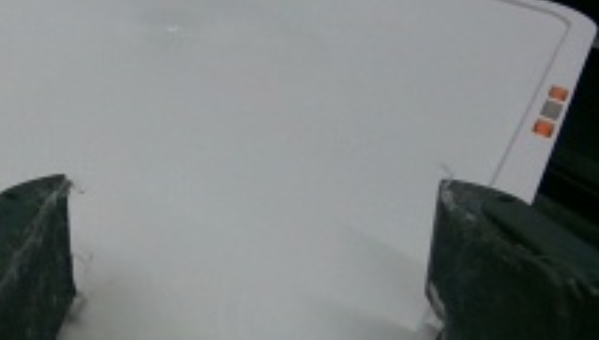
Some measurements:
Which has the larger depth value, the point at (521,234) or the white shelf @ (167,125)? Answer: The white shelf @ (167,125)
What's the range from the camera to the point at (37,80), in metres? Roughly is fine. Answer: 0.17 m
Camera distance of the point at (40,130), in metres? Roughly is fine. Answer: 0.15 m
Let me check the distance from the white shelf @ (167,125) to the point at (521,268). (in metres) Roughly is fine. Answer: 0.11 m
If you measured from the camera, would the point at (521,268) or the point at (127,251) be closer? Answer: The point at (521,268)
